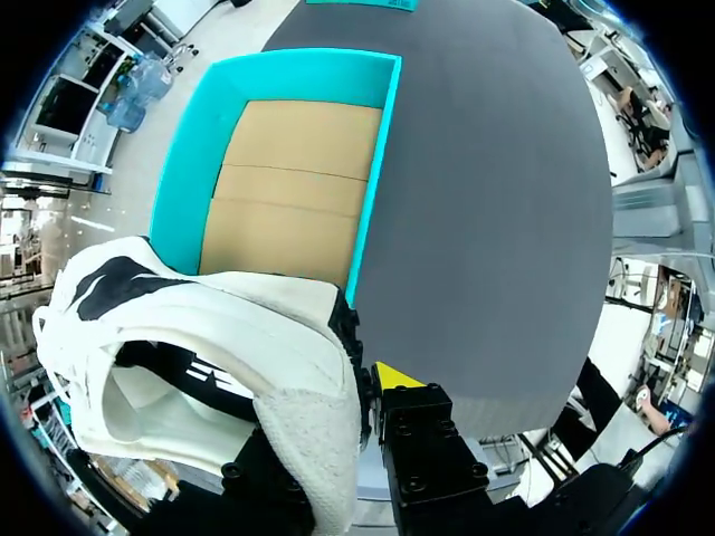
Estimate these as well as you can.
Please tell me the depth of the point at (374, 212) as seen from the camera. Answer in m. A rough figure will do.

Around 0.36 meters.

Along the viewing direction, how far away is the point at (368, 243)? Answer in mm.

Its depth is about 364 millimeters.

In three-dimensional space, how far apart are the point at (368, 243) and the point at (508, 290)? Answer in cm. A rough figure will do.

roughly 27 centimeters

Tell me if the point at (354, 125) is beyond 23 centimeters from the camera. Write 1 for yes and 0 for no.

1

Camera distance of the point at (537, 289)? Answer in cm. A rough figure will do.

Maybe 36 centimeters.

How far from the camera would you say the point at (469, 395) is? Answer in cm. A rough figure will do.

Maybe 39 centimeters.

